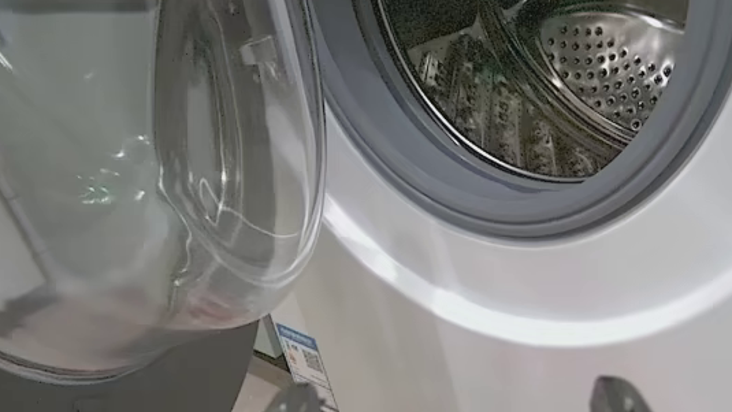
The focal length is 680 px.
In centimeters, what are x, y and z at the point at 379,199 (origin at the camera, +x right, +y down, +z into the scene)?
(1.1, -0.4, 56.9)

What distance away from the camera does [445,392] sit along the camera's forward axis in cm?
59.5

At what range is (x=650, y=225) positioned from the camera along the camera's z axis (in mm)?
403

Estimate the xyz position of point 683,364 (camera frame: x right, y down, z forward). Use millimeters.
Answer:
(204, 102, 404)

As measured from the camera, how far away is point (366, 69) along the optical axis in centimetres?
55.8

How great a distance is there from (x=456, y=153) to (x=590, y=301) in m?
0.172

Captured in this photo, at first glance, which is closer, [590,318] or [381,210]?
[590,318]

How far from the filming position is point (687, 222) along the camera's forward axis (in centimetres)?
38.4

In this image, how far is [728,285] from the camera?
1.203ft

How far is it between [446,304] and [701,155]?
249 mm

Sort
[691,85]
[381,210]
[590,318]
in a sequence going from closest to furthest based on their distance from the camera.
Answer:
[691,85], [590,318], [381,210]

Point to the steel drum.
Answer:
(532, 4)

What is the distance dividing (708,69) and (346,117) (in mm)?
281

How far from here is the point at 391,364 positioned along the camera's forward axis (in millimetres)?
634

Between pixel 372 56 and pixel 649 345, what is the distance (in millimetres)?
313

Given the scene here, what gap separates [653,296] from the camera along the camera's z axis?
16.42 inches

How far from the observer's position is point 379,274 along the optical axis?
22.97 inches
